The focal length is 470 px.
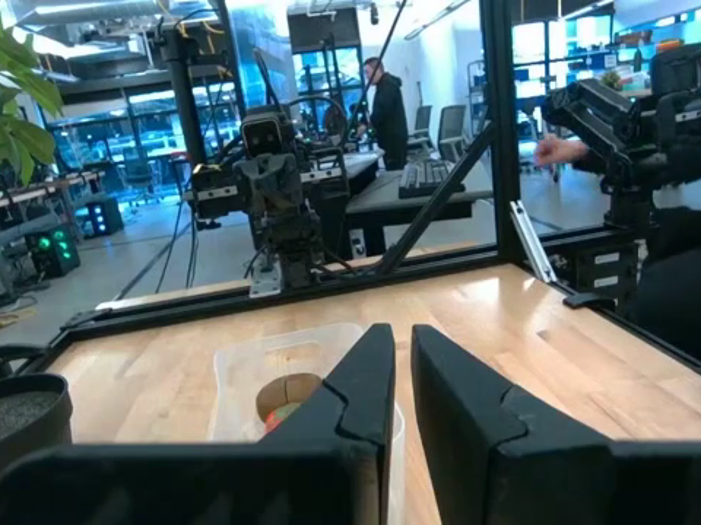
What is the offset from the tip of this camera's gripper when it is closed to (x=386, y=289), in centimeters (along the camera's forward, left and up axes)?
(65.7, -4.5, -2.4)

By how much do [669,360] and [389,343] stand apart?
0.489 meters

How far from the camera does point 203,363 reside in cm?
60.4

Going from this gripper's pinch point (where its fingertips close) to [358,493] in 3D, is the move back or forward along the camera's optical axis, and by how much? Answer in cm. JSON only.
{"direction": "back", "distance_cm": 6.8}

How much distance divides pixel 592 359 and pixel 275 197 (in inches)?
15.43

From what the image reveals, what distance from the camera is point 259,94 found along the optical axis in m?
1.147

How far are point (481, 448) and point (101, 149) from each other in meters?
5.694

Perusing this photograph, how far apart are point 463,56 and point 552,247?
14.649ft

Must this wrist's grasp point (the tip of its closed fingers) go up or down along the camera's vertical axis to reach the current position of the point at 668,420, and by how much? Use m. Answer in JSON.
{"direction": "down", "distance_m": 0.111}

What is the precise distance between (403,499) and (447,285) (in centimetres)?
44.3

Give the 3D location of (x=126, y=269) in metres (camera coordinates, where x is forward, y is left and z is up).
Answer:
(4.493, 2.114, -0.063)

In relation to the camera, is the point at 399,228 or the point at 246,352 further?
the point at 399,228

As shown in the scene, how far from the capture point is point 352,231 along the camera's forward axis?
117.9 centimetres

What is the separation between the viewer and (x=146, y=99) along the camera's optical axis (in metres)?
4.873

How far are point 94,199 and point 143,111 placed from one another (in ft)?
3.608

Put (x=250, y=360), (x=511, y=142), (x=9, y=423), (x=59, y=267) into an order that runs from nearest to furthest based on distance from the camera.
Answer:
(x=9, y=423)
(x=250, y=360)
(x=511, y=142)
(x=59, y=267)

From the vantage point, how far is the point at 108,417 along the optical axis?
20.21 inches

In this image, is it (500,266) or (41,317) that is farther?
(41,317)

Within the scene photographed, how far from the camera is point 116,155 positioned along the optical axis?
5.003 metres

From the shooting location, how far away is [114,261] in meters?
4.826

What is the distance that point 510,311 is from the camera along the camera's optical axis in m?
0.628

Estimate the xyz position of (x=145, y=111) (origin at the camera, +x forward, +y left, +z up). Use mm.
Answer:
(4899, 2108, 1552)

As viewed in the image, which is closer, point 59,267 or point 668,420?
point 668,420

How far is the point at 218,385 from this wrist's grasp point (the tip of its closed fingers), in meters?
0.480

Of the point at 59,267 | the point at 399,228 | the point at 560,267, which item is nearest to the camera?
the point at 560,267

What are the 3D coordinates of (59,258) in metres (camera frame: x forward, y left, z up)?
(4.576, 2.798, 0.034)

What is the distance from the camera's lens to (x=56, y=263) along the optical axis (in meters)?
4.568
